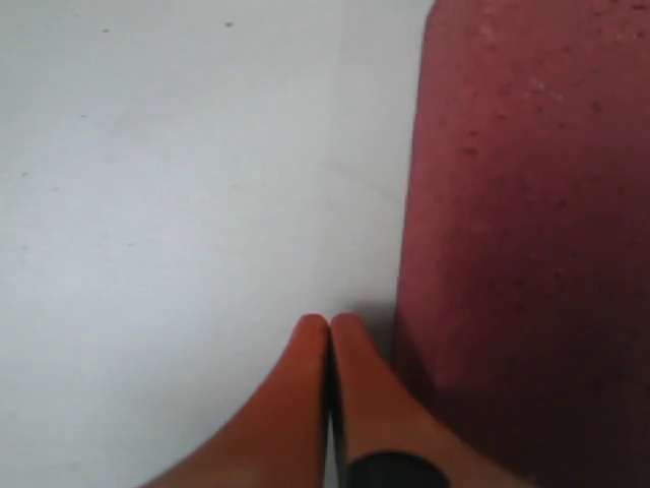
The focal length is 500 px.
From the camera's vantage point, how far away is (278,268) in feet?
0.457

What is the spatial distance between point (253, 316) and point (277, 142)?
4.9cm

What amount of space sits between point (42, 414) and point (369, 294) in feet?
0.305

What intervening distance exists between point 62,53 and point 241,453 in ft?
0.407

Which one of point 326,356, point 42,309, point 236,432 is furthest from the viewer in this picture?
point 42,309

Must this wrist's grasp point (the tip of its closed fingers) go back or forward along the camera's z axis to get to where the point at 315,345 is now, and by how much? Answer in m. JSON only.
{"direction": "back", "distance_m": 0.021}

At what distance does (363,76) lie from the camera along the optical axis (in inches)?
5.65

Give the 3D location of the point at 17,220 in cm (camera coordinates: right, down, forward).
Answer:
(-8.3, 0.0, 13.7)

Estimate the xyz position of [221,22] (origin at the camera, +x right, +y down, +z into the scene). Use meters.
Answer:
(-0.029, -0.056, 0.143)

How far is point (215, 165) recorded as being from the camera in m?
0.140

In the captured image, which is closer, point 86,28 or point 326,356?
point 326,356

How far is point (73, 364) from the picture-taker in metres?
0.136

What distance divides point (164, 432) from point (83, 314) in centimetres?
3.8

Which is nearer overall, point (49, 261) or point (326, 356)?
point (326, 356)

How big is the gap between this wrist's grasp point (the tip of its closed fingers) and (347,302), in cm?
2.2

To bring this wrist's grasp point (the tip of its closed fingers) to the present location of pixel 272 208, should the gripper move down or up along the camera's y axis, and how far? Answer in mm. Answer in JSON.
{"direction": "up", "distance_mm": 35}

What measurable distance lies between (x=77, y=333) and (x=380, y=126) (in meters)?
0.101

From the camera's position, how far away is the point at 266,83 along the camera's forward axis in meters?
0.142

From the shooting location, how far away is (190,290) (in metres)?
0.138

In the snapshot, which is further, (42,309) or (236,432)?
(42,309)

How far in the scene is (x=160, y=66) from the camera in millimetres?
141

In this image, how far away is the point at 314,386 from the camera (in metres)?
0.084

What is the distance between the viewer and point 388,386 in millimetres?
84

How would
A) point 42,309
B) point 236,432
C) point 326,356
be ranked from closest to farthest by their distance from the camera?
point 236,432
point 326,356
point 42,309

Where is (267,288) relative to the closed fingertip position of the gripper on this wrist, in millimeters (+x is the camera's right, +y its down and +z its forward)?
(-17, -13, 19)

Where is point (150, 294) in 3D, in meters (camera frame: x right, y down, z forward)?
(-0.047, 0.020, 0.137)
